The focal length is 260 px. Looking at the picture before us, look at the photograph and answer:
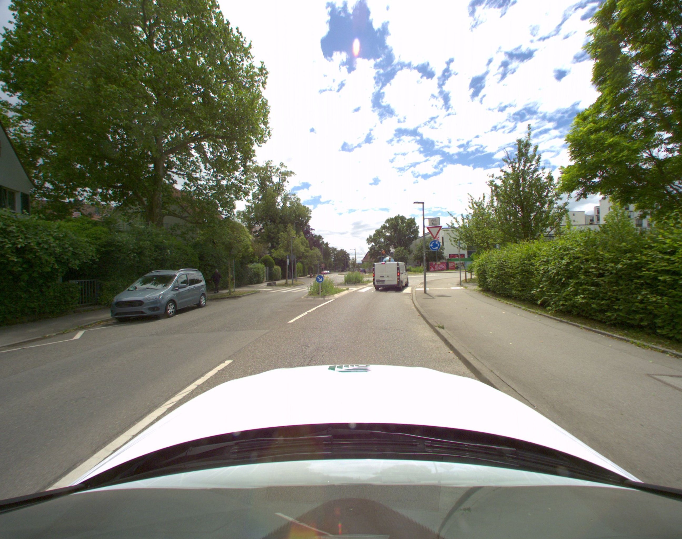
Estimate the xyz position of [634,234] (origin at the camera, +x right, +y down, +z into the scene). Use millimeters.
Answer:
(5962, -684, 5270)

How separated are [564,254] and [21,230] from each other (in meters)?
15.4

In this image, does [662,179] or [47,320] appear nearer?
[662,179]

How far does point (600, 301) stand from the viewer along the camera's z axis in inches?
212

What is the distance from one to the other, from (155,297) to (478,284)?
14911mm

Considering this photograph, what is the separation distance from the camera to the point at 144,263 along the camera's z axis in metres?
12.5

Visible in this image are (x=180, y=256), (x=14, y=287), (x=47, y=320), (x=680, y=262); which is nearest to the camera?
(x=680, y=262)

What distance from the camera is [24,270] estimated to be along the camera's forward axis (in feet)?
24.5

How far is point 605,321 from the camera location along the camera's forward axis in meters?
5.49

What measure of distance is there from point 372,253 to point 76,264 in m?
69.8

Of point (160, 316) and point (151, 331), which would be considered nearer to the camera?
point (151, 331)

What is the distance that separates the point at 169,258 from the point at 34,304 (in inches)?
240

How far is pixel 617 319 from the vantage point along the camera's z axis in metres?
5.26

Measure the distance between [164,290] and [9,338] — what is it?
11.5 ft

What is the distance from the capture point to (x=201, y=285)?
11754 millimetres

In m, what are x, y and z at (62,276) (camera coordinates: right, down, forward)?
(-9.65, 0.27, 8.68)

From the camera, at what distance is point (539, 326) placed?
5.77 meters

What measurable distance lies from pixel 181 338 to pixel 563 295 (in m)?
9.50

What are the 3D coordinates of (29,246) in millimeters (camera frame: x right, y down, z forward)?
(-9484, -624, 7648)

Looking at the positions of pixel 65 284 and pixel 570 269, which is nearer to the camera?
pixel 570 269

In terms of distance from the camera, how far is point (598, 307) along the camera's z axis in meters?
5.57

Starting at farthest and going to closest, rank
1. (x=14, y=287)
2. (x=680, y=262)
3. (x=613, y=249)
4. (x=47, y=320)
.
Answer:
(x=47, y=320) → (x=14, y=287) → (x=613, y=249) → (x=680, y=262)

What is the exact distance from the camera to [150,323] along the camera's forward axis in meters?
8.26
